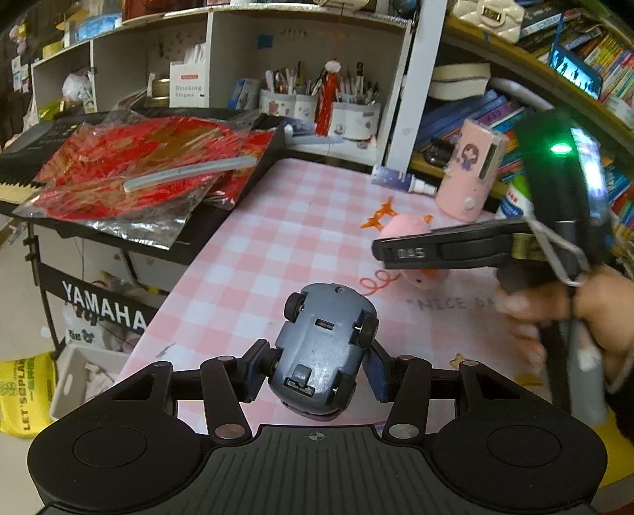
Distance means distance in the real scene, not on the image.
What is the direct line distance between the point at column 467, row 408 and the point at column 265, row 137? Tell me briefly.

My estimate is 46 cm.

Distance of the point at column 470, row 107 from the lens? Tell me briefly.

Roughly 47 cm from the viewpoint.

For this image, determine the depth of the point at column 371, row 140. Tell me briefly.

That's 65 cm.

